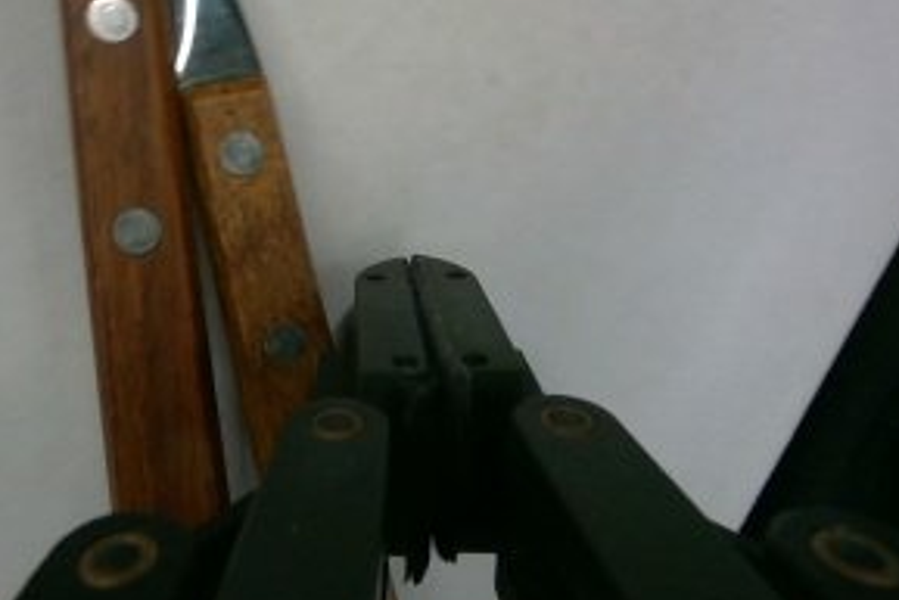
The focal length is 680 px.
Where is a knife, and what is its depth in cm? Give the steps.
Location: (147, 296)
Edge pixels: (81, 215), (192, 202)
Apparent size = sqrt((192 - 81)^2 + (215 - 202)^2) = 112 px
Real size: about 1.4 cm
Depth = focal length * real size / apparent size = 680 * 1.4 / 112 = 8.5 cm
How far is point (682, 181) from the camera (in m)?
0.126
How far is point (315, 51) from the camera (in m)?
0.110
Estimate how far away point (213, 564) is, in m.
0.058
